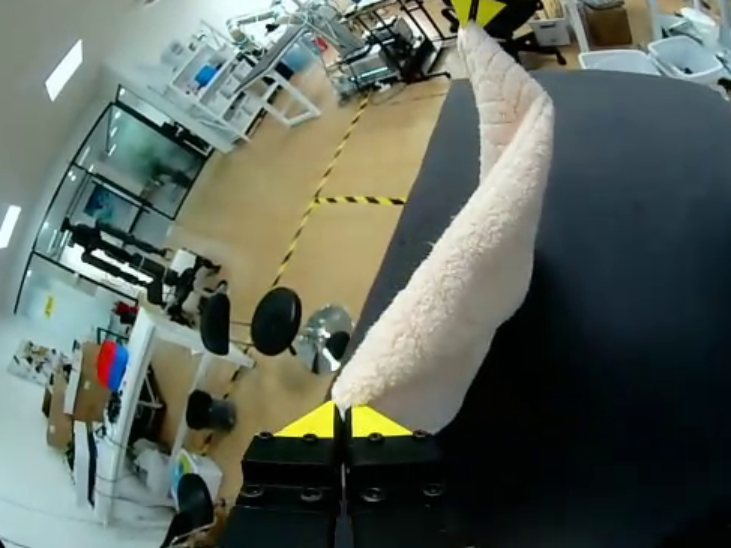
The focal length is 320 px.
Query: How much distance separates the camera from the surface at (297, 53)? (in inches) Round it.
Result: 136 in
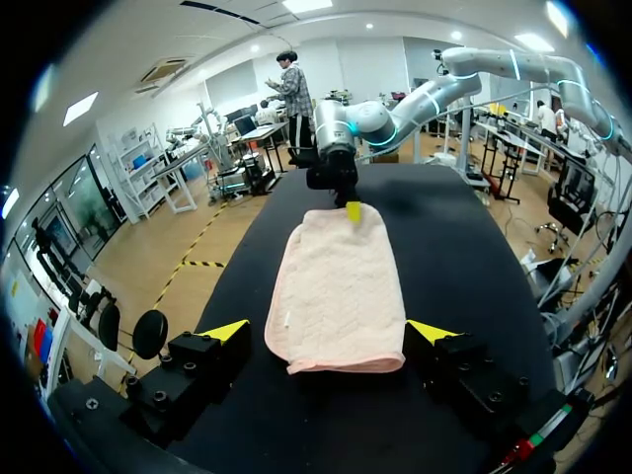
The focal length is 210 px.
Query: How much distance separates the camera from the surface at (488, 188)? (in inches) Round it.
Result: 70 in
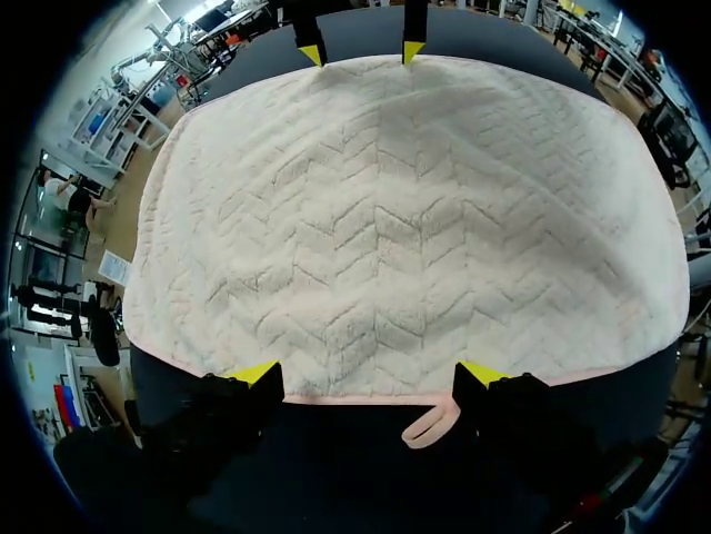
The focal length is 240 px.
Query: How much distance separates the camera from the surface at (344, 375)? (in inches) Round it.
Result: 5 in
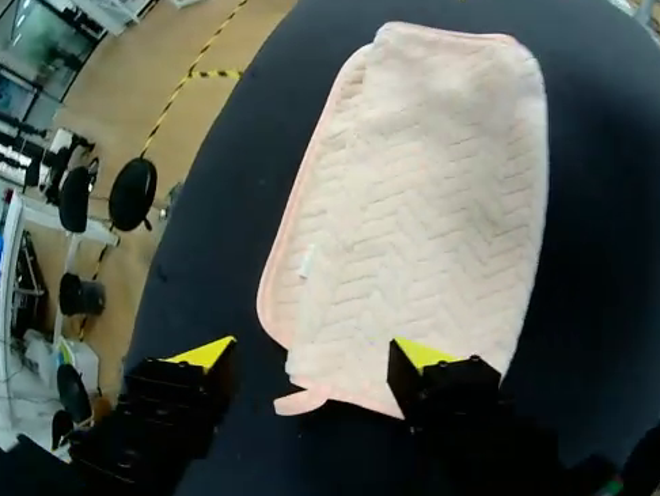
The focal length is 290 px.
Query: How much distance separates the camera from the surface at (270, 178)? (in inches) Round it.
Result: 11 in
